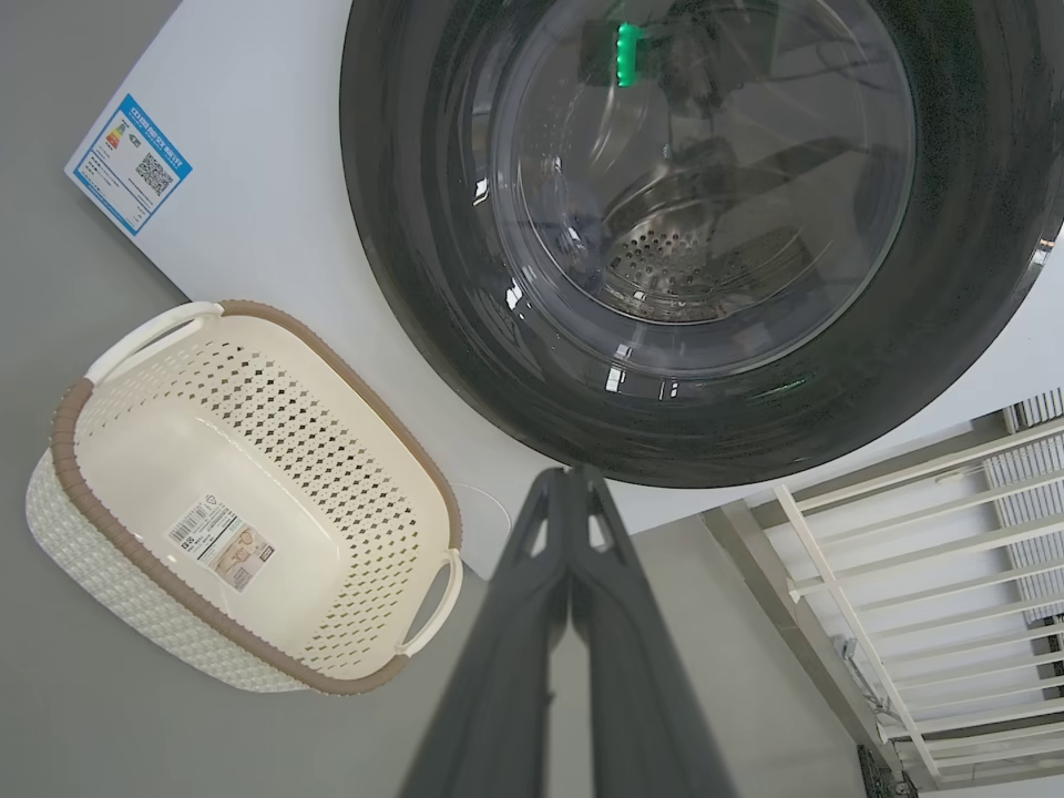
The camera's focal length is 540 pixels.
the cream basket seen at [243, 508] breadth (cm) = 28
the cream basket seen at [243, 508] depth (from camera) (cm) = 47
